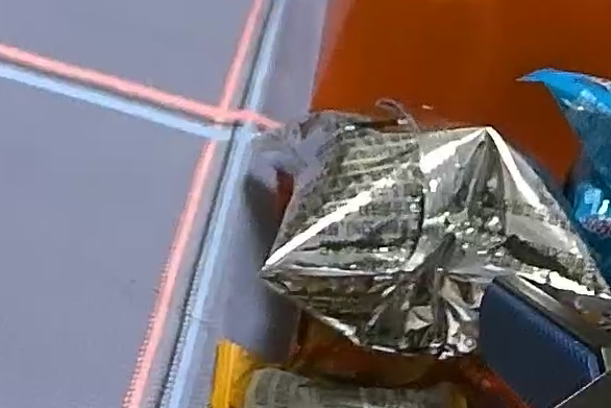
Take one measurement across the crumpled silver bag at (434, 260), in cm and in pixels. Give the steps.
Physical span: about 5.7 cm
Edge pixels: (426, 354), (447, 127)
Span in pixels = sqrt((447 - 426)^2 + (354 - 127)^2) = 228 px
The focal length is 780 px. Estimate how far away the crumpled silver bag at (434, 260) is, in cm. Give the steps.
Depth = focal length * physical span / span in pixels = 780 * 5.7 / 228 = 19.5 cm
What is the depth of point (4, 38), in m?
0.32
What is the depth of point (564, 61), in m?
0.28
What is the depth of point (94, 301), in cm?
23.9
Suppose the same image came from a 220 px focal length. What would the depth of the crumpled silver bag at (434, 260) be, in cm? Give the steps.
Depth = focal length * physical span / span in pixels = 220 * 5.7 / 228 = 5.5 cm
